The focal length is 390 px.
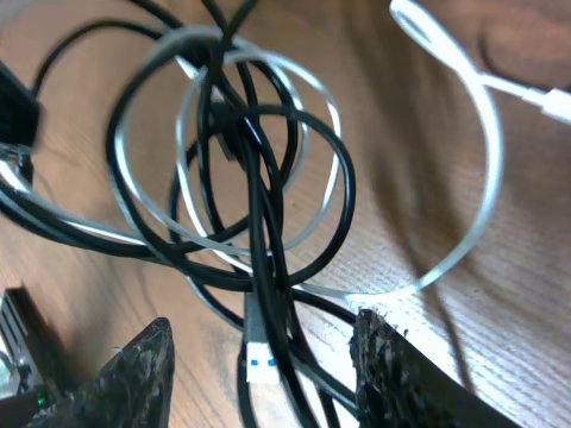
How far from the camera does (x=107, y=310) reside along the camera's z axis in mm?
362

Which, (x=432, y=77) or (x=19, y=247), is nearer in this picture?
(x=432, y=77)

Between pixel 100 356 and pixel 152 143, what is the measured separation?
0.21 m

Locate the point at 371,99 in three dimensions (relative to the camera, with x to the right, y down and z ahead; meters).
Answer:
(0.046, -0.062, 0.213)

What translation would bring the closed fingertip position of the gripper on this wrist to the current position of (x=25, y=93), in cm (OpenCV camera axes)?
(-6.3, -6.7, 0.4)

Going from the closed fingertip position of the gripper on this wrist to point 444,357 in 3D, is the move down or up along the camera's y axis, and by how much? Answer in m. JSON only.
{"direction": "down", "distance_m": 0.031}

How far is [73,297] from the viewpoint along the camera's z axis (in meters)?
0.41

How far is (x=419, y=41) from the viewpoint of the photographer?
199 mm

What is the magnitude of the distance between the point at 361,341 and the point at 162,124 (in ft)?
0.96

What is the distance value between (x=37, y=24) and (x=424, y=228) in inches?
24.69

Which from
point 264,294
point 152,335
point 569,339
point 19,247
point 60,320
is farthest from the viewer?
point 19,247

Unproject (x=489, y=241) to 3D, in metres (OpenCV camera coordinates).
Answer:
(0.088, 0.012, 0.175)

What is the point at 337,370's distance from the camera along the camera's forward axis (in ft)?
0.70

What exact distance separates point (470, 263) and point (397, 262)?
33mm

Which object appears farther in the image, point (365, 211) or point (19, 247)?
point (19, 247)

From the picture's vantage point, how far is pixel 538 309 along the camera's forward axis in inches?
6.41

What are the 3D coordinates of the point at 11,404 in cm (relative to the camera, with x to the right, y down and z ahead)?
(-26.5, 18.5, 34.9)

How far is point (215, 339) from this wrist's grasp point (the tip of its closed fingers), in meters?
0.19

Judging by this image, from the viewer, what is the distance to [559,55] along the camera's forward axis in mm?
165

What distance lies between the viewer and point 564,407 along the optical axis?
15.6cm

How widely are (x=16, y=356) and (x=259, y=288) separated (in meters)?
0.48

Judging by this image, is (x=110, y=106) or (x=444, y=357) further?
(x=110, y=106)

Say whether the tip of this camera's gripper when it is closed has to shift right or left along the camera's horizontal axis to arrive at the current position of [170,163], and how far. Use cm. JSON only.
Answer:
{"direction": "left", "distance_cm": 8.8}

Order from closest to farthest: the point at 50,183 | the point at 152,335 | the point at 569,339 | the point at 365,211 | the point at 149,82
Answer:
1. the point at 152,335
2. the point at 569,339
3. the point at 365,211
4. the point at 149,82
5. the point at 50,183

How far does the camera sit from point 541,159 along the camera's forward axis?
0.544ft

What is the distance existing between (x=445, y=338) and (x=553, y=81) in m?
0.12

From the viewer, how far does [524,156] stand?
170 mm
